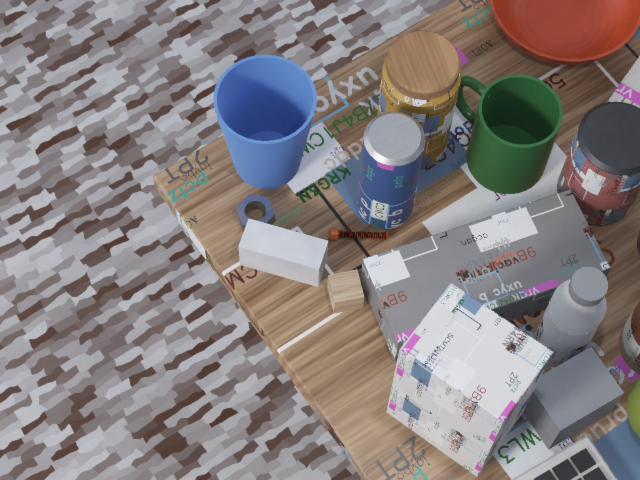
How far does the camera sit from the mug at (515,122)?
Looks like 4.3 ft.
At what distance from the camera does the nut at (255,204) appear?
I'd estimate 4.1 ft.
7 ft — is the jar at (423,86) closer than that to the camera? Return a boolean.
True
